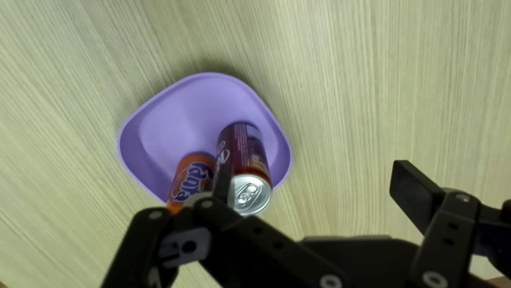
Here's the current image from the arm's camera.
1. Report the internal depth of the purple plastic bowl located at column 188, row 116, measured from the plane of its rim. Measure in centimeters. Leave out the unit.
3
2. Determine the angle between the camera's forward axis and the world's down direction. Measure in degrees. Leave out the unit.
32
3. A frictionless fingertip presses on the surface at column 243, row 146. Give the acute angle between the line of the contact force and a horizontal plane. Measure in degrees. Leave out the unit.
1
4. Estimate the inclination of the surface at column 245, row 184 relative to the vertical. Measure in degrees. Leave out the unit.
89
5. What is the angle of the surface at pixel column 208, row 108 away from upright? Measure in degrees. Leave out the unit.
88
